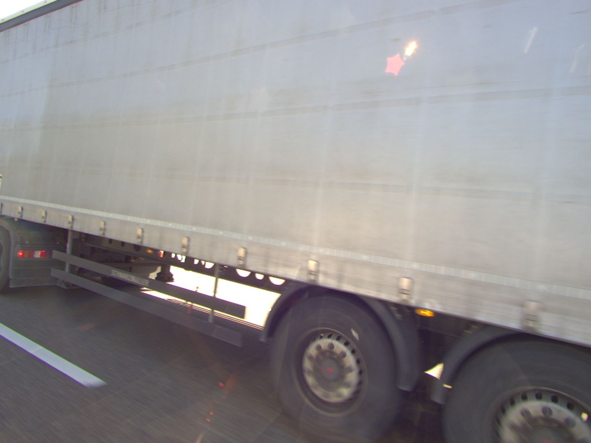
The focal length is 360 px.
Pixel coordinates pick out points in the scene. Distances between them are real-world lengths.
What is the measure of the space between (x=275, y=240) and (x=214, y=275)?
1367 millimetres

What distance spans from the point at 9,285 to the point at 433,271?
7.09m

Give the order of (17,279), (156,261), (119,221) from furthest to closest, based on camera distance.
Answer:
1. (17,279)
2. (156,261)
3. (119,221)

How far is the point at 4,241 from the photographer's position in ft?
17.4

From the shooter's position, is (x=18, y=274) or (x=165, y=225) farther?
(x=18, y=274)

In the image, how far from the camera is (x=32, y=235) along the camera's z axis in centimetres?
490

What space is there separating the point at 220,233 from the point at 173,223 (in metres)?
0.56

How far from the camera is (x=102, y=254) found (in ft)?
16.7

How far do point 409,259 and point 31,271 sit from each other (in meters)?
5.30

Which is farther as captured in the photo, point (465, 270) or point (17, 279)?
point (17, 279)

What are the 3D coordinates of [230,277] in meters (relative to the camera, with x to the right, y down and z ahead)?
(-0.65, 0.53, 3.63)

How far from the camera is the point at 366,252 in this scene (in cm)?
230

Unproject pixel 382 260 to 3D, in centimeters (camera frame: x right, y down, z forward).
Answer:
(53, 23, 220)

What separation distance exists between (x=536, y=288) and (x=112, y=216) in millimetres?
3823

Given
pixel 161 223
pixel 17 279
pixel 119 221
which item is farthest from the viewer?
pixel 17 279

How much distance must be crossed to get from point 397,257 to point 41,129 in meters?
5.00

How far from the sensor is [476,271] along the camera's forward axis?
6.38 ft

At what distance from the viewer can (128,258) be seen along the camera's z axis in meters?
5.02

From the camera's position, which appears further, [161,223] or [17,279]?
[17,279]

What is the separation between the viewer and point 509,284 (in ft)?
6.09

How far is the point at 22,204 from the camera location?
16.9 feet

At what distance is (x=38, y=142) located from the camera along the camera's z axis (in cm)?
498

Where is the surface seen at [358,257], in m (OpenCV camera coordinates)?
(0.40, 0.22, 2.29)
